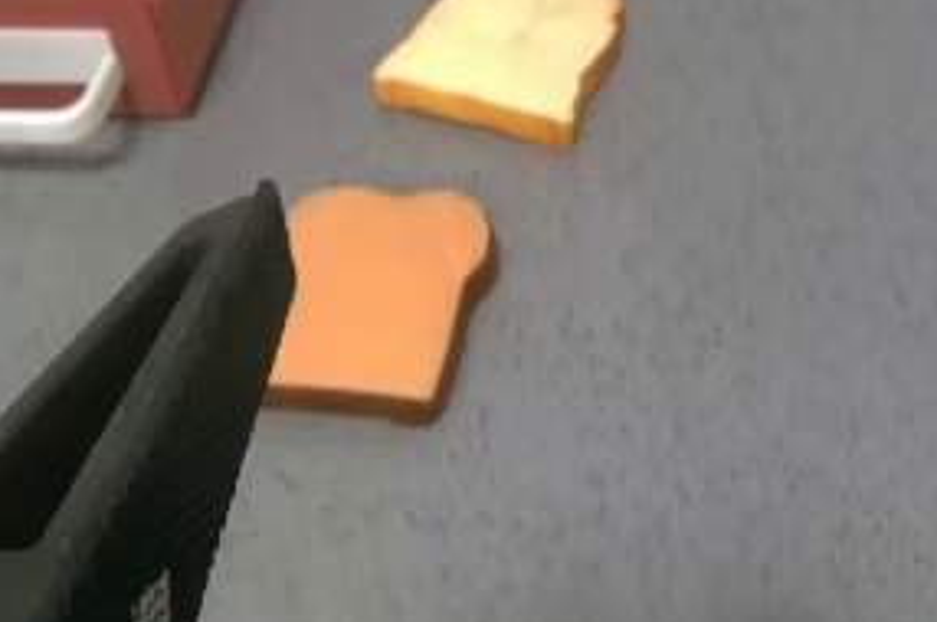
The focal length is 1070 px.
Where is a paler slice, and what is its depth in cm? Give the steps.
Location: (502, 47)
Endpoints: (419, 25), (604, 68)
Size in the image = sqrt((604 - 419)**2 + (68 - 25)**2) = 190 px
Actual size ~ 9.4 cm
Depth = focal length * actual size / size in the image = 1070 * 9.4 / 190 = 52.9 cm
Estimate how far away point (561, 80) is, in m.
0.50
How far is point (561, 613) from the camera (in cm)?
37.2
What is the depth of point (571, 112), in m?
0.49
